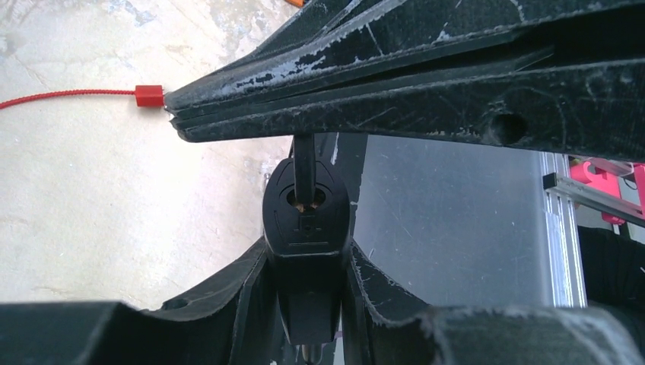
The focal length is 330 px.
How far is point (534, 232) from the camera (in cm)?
60.1
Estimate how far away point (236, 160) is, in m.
0.44
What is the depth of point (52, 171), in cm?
35.7
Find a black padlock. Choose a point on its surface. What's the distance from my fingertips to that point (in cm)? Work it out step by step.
Where the fingertips would meet: pixel (309, 239), depth ≈ 14.8 cm
Black padlock: pixel (305, 230), depth ≈ 9.9 cm
Forward = object depth - fingertip depth = 9.9 - 14.8 = -4.9 cm
Right of the fingertips ≈ 0.1 cm
Down from the fingertips ≈ -1.1 cm
Total distance = √(forward² + right² + down²) = √((-4.9)² + 0.1² + (-1.1)²) = 5.0 cm
